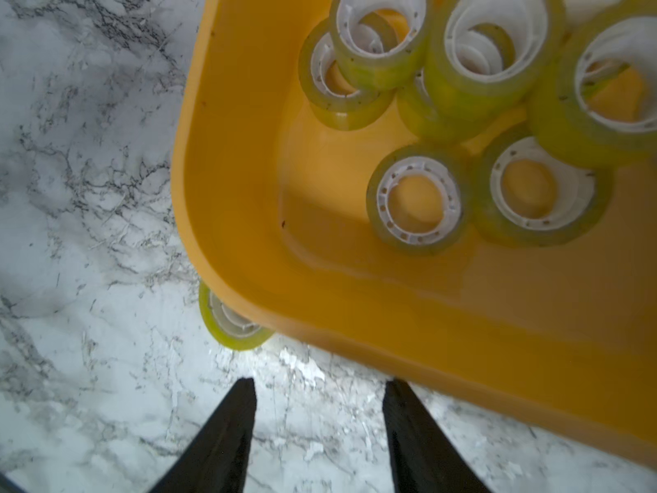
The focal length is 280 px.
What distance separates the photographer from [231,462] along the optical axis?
3.11 inches

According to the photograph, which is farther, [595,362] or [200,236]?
[595,362]

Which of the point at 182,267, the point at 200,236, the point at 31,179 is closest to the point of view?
the point at 200,236

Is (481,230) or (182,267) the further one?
(182,267)

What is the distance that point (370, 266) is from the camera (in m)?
0.14

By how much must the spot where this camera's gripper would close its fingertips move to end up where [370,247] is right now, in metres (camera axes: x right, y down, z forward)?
(0.024, -0.049, 0.049)

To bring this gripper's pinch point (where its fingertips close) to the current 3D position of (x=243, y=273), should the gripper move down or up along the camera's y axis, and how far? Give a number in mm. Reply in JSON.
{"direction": "up", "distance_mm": 40}

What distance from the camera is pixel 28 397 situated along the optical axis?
0.19 metres

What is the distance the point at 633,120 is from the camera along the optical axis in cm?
12.4

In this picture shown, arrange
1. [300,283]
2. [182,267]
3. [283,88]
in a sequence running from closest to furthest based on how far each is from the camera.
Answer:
[300,283]
[283,88]
[182,267]

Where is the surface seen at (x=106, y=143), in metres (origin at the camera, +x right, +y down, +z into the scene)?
(-0.155, -0.067, 0.186)

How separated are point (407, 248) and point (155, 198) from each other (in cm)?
16.0

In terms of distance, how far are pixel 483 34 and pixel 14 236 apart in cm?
32.2

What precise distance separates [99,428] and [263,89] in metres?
0.22

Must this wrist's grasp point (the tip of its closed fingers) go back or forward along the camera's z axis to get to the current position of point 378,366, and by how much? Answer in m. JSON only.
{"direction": "back", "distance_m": 0.017}

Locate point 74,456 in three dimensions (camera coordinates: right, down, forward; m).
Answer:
(-0.168, 0.129, 0.179)

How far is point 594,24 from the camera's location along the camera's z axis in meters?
0.10

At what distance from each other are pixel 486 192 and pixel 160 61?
0.21 meters

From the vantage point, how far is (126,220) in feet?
0.59

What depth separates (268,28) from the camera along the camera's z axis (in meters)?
0.12

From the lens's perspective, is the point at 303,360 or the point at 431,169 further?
the point at 303,360

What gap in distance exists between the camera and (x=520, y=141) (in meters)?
0.12

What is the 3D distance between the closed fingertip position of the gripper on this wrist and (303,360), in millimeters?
58

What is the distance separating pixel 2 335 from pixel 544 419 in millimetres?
321

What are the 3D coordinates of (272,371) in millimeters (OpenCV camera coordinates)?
(-32, 65, 155)

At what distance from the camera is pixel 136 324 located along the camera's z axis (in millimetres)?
174

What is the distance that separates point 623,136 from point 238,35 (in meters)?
0.14
